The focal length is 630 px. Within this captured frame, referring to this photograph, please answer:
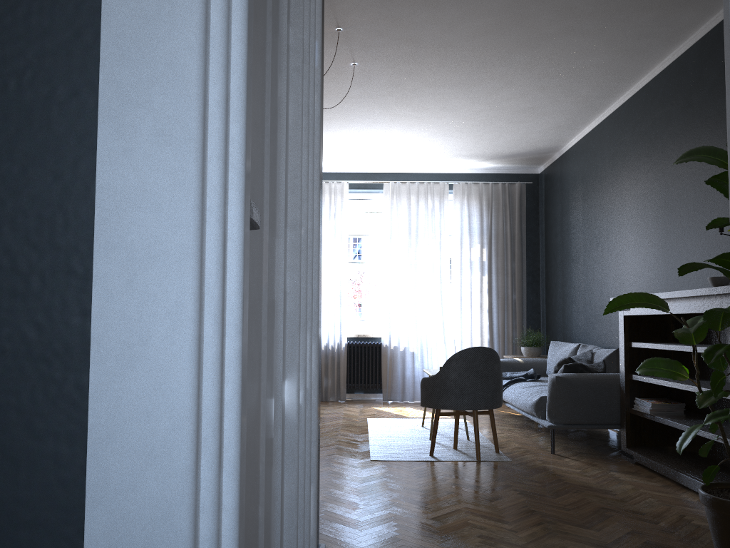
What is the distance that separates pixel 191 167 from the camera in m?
0.47

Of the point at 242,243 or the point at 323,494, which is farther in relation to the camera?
the point at 323,494

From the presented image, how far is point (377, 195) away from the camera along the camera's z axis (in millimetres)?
8448

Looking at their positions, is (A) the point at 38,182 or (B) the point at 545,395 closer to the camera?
(A) the point at 38,182

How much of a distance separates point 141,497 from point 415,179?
801cm

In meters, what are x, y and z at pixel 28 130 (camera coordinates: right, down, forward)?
(-0.27, -0.12, 0.50)

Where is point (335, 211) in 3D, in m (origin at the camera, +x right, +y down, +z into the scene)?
(-0.38, -0.92, 8.02)

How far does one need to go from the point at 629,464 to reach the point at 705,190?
1.95m

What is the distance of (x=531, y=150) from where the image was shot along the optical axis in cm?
740

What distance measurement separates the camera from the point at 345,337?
7.97m

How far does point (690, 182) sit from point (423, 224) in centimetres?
390

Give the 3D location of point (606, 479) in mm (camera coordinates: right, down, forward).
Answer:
(1518, 1226, 3977)

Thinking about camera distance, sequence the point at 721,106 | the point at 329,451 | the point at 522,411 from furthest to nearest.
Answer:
1. the point at 522,411
2. the point at 329,451
3. the point at 721,106

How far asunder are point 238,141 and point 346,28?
4195 mm

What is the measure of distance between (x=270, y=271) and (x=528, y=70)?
14.5 ft

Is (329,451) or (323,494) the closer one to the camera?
(323,494)

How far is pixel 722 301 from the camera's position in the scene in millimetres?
3343

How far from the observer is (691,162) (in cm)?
447

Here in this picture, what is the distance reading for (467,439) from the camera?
5.28 meters

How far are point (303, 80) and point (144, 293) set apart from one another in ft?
3.58

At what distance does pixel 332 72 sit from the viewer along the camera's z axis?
5.12m

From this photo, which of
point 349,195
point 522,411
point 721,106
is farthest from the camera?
point 349,195

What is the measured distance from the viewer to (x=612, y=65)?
4958 mm
